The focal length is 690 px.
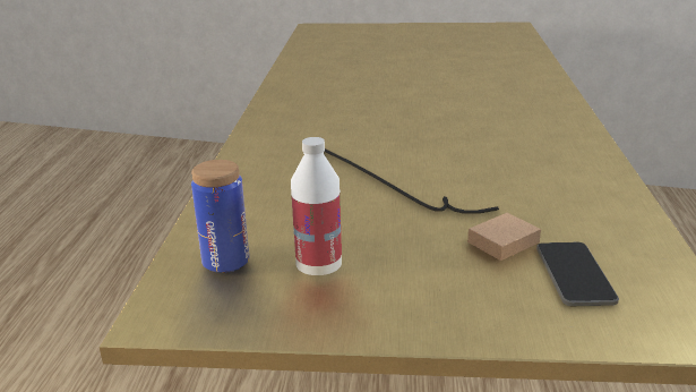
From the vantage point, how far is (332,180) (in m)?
0.930

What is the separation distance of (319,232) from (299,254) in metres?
0.052

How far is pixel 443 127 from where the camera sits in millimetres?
1480

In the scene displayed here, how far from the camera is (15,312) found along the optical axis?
7.965ft

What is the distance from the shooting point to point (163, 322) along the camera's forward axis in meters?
0.889

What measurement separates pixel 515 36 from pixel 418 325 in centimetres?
151.1

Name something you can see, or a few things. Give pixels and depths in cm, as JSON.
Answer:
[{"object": "box", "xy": [504, 236], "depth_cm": 101.6}, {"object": "phone", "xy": [576, 274], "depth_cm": 95.1}, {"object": "bottle", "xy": [316, 212], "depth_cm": 93.4}, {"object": "jar", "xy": [220, 215], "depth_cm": 94.2}]

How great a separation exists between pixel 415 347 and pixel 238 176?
0.330m

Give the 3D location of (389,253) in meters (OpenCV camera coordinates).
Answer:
(0.062, 0.084, 1.028)

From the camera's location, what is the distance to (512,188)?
3.972 ft

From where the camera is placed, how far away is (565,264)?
975mm

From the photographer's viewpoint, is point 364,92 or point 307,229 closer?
point 307,229

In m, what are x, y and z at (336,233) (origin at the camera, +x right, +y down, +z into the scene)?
(-0.016, 0.053, 0.965)

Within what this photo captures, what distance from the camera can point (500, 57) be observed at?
77.08 inches

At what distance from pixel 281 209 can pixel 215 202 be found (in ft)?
0.784

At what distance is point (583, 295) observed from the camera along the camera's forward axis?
90.8 cm

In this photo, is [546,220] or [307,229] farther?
[546,220]

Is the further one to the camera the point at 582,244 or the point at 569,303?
the point at 582,244
